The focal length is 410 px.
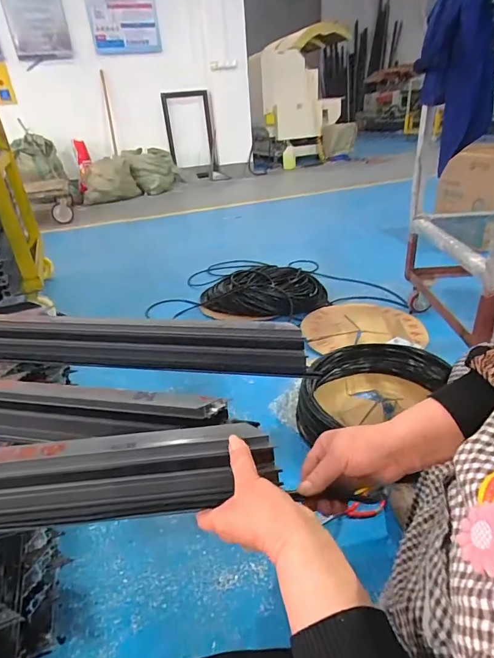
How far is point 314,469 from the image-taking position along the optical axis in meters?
0.415

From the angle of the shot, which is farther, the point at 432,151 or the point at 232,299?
the point at 232,299

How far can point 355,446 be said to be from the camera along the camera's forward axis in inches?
15.67

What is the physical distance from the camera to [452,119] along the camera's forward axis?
47.39 inches

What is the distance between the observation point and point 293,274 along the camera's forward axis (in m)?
1.926

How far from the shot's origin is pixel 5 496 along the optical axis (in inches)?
16.40

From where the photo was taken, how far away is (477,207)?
2377mm

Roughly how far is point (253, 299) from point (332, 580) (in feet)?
4.883

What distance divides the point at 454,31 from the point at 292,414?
1144mm

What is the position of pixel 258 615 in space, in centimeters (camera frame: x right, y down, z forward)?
(2.1, 51.6, 72.8)

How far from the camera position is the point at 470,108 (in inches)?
46.46

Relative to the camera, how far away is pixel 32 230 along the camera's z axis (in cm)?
226.5

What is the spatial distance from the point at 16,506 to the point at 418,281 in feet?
5.256

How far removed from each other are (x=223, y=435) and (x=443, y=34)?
1.284m

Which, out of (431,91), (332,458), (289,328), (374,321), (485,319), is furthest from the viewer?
(374,321)

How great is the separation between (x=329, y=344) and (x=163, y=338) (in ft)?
3.250

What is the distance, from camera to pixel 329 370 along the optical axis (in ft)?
4.230

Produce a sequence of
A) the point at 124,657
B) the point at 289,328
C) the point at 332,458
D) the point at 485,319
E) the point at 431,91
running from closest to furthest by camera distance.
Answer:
the point at 332,458, the point at 289,328, the point at 124,657, the point at 485,319, the point at 431,91

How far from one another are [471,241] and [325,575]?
2.303m

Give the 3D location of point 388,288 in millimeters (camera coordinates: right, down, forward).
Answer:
(668, -189, 1920)

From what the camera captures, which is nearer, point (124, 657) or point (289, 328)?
point (289, 328)

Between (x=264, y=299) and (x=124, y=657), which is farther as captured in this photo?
(x=264, y=299)

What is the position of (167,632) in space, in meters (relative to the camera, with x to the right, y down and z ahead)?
(-0.140, 0.532, 0.708)
